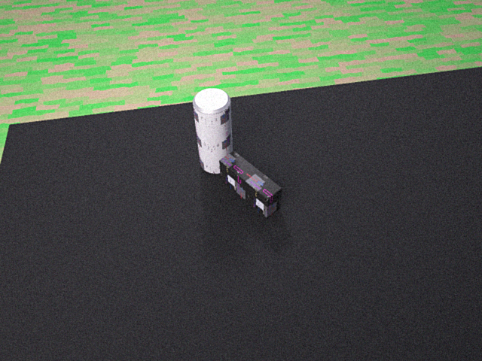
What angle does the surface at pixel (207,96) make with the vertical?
Approximately 90 deg
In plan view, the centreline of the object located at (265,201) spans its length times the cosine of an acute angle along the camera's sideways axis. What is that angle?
Approximately 47 deg
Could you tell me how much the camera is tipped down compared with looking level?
Approximately 51 deg
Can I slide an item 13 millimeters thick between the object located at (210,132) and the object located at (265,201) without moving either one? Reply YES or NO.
NO
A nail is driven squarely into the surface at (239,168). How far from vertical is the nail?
Approximately 0 deg
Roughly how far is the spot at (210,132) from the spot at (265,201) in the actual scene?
Approximately 126 millimeters
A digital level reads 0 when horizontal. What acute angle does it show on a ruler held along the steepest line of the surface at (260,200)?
Approximately 90 deg
